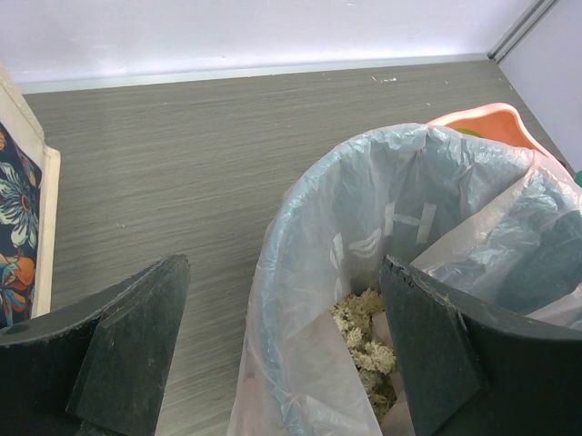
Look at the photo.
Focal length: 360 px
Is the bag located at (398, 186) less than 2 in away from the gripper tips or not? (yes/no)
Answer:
no
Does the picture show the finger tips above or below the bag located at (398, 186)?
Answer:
below
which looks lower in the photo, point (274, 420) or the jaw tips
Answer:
point (274, 420)
